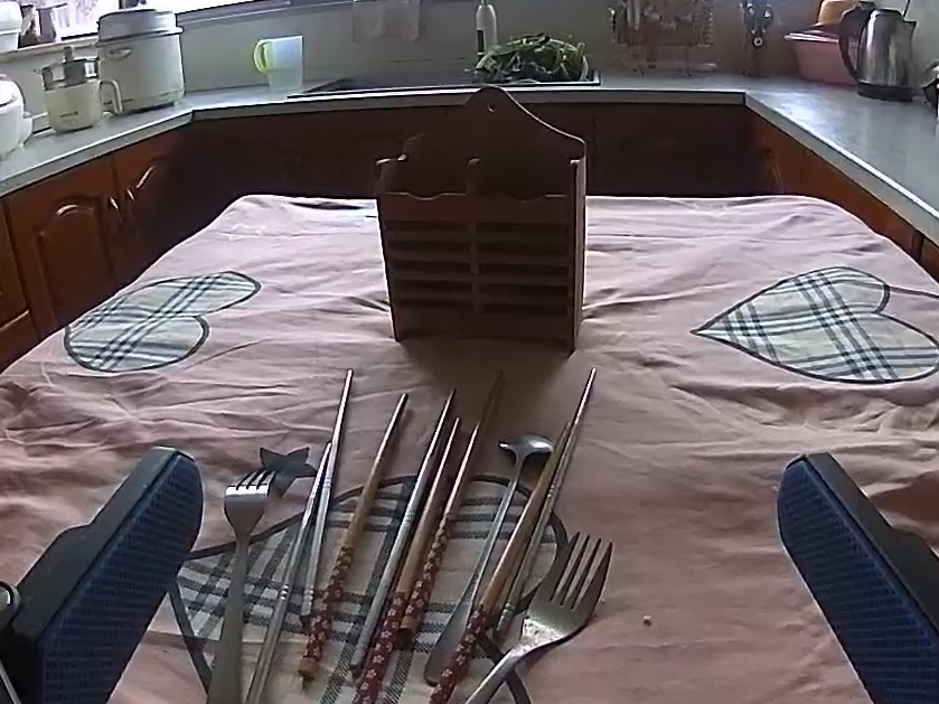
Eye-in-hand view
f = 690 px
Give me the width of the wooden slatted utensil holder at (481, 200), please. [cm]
Close to 14.9 centimeters.
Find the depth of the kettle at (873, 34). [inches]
It's about 56.2 inches away.
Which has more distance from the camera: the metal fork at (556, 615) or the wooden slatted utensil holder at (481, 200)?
That's the wooden slatted utensil holder.
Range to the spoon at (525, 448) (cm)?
It's about 38.1 centimeters away.
